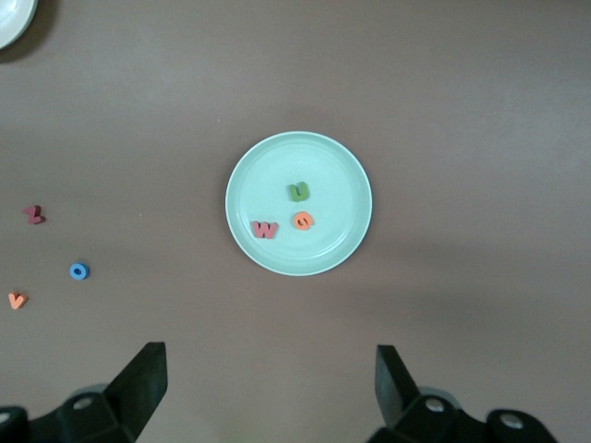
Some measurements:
gripper aim correction toward the blue plate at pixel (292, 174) (cm): right by 0.6 / up by 8.7
depth at the blue plate (cm): 49.6
